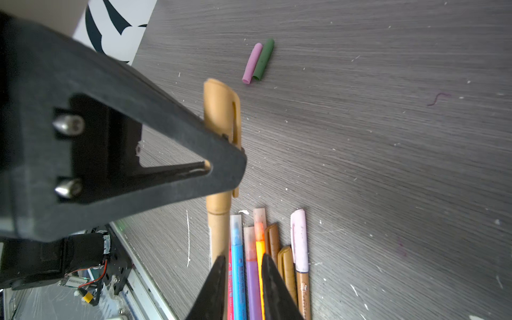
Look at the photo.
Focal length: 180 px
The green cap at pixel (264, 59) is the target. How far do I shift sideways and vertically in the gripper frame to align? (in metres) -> 0.031 metres to the right and 0.094 metres up
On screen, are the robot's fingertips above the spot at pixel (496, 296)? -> yes
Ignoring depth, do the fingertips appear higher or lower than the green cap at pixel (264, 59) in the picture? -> lower
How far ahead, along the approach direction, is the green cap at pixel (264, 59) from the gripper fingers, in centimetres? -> 23.7 centimetres
